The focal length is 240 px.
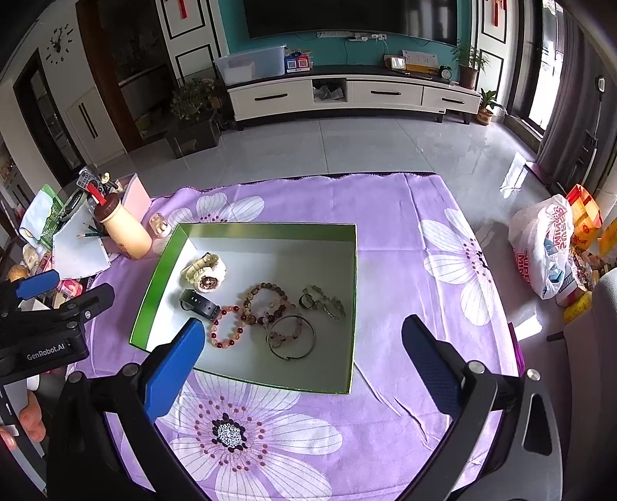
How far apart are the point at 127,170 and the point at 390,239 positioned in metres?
2.343

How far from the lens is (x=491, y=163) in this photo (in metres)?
1.228

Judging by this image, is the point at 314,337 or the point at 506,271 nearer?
the point at 314,337

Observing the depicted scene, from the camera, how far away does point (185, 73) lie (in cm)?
136.9

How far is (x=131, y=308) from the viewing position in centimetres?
33.9

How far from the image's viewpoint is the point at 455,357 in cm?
6.9

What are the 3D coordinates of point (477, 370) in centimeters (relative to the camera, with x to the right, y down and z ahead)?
(6.1, 4.2, 5.9)

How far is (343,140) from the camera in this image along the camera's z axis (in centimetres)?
141.2

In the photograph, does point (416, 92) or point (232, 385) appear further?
point (416, 92)

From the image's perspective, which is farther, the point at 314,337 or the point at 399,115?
the point at 399,115

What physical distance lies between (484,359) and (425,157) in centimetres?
136.9

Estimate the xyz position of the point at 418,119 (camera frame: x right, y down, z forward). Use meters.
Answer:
(0.945, -1.094, 1.587)

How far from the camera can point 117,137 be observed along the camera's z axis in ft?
5.699

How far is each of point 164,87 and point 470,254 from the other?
152.12 inches

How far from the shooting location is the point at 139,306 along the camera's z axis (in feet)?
1.120

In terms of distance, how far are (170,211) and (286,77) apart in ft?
4.582

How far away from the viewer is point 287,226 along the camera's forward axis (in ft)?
1.045
